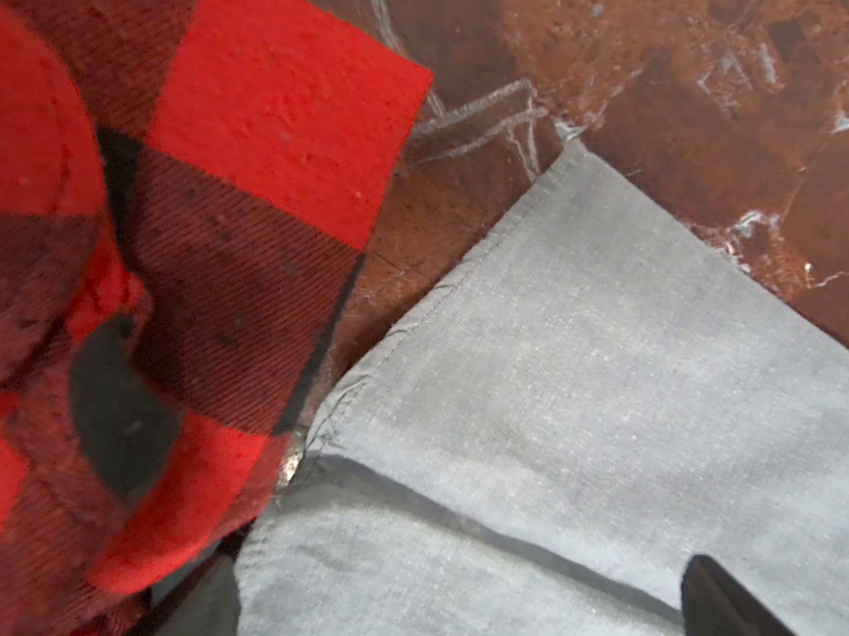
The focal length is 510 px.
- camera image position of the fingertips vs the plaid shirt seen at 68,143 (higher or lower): lower
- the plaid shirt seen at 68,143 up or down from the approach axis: up
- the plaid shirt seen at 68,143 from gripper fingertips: 9 cm
